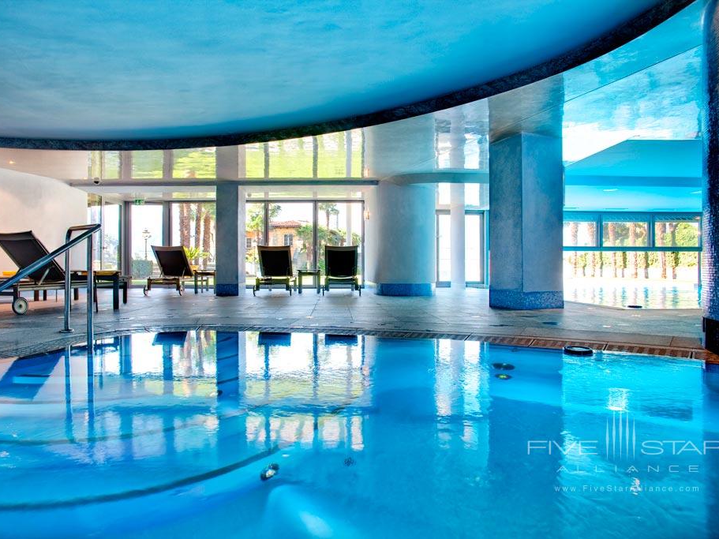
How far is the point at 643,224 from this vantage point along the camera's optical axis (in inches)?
840

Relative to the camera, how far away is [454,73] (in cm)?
603

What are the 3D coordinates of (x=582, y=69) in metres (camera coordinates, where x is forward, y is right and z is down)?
(5.32, 2.36, -2.11)

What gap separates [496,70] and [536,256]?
3143 millimetres

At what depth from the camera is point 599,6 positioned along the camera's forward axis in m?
4.45

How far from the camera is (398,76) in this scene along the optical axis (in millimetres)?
6073

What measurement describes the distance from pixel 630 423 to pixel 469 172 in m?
9.05

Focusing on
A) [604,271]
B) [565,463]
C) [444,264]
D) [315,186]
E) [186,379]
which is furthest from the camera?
[604,271]

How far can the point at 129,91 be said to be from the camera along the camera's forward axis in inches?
257

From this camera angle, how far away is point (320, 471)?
2.05 metres

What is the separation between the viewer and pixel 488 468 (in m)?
2.08

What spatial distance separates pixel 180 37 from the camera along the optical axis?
16.4 feet

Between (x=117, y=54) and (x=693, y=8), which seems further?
(x=117, y=54)

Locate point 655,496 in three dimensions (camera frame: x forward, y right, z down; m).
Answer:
(1.84, 1.07, 0.83)

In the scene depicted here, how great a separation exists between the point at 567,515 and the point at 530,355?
2.86 meters

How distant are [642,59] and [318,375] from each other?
177 inches

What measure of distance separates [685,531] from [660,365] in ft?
9.02

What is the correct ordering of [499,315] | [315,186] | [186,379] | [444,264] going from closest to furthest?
1. [186,379]
2. [499,315]
3. [315,186]
4. [444,264]

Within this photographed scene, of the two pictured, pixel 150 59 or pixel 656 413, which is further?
pixel 150 59

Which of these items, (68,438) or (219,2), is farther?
(219,2)

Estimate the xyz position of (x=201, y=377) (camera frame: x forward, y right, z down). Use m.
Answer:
(3.61, -1.16, 0.79)

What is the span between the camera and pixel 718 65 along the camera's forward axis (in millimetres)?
4113

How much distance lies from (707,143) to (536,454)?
141 inches
